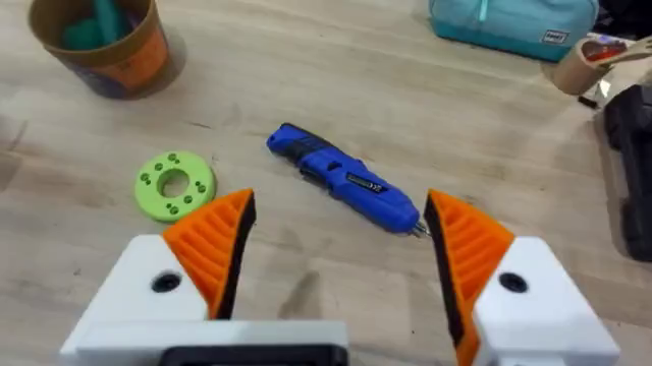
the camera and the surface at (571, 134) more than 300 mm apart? Yes
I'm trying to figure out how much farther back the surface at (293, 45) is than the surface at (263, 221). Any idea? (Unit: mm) Close to 86 mm.
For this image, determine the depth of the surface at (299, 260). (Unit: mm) Close to 461 mm.
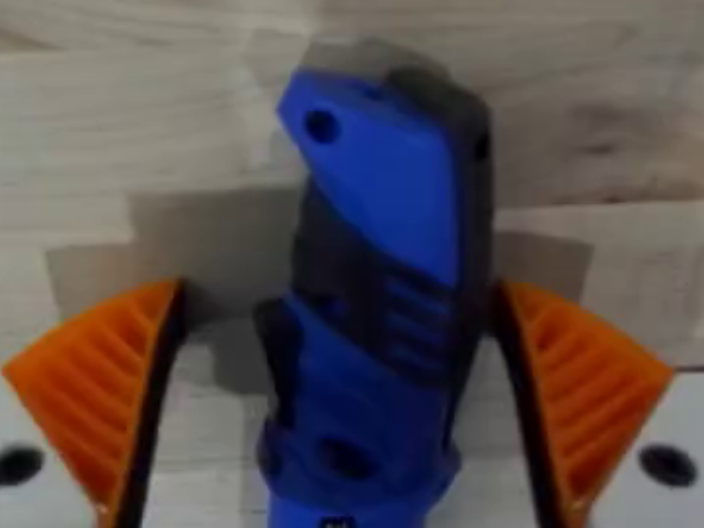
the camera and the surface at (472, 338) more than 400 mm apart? No
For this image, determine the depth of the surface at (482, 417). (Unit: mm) Close to 241 mm.
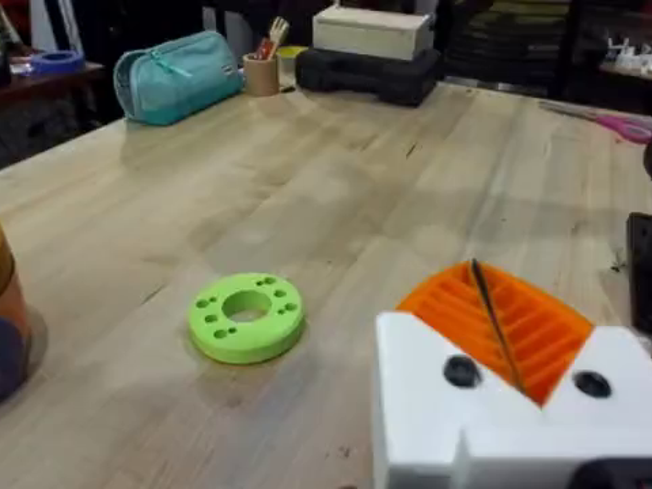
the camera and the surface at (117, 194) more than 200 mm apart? Yes
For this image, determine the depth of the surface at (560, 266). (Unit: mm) Close to 476 mm.
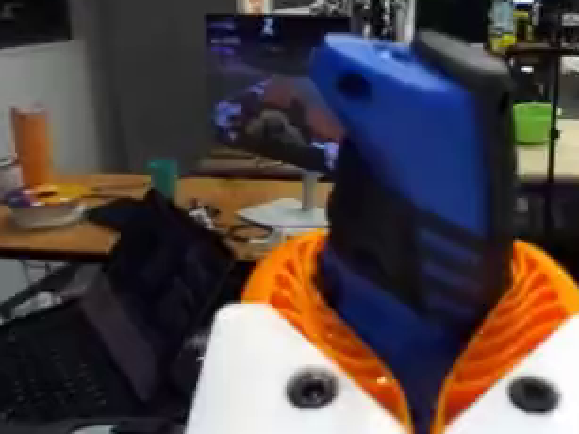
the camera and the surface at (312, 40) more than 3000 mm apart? No
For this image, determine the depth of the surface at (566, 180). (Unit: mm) Close to 2156 mm.
